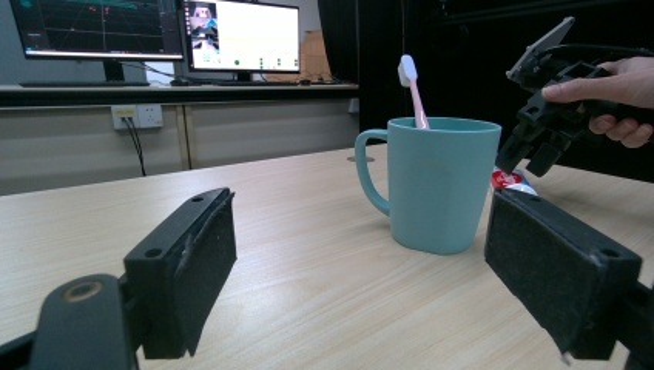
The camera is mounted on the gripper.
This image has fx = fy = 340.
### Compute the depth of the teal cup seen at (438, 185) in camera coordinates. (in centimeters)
24.6cm

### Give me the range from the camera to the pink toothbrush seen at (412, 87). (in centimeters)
31.7cm

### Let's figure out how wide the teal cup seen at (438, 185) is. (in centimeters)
10.8cm

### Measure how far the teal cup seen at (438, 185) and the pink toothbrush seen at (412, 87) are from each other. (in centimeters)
11.7cm

